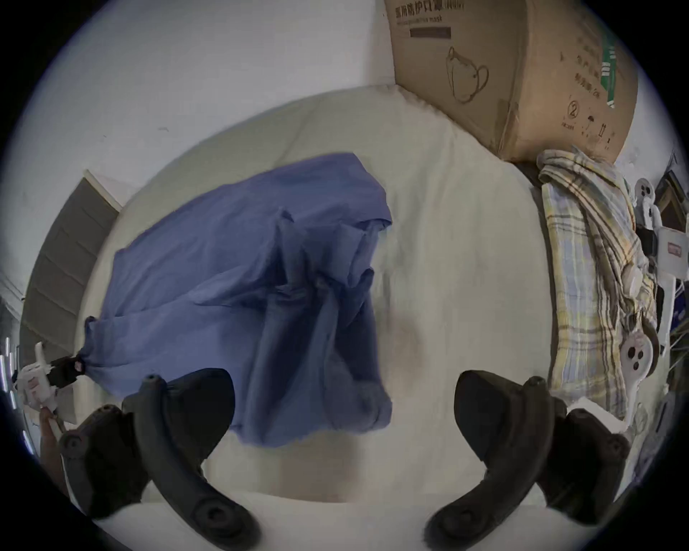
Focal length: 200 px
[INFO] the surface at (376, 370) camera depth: 0.141m
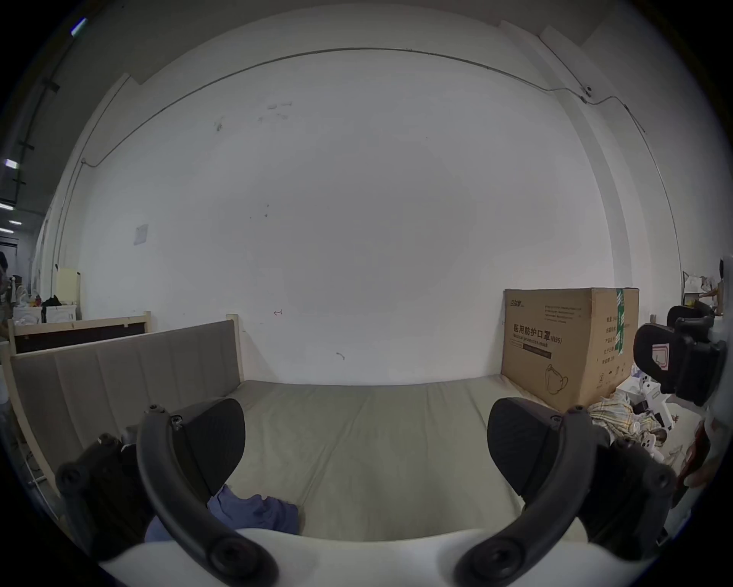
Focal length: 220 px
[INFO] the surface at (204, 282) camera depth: 1.108m
